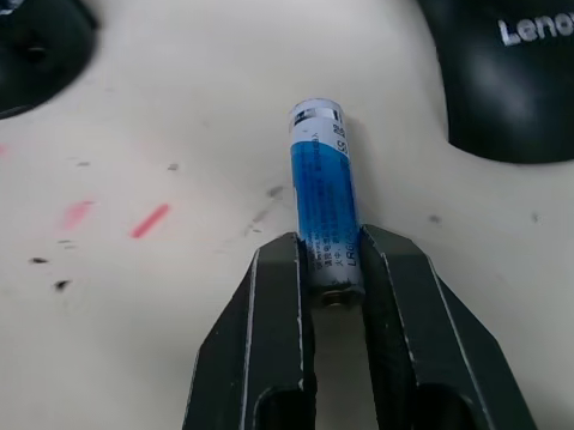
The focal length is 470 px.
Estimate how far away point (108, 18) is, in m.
0.160
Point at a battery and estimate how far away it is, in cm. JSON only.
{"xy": [325, 188], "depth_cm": 10.2}
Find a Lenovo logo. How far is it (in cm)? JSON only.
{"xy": [549, 26], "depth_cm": 11.5}
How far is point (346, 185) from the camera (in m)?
0.104
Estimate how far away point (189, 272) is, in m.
0.107
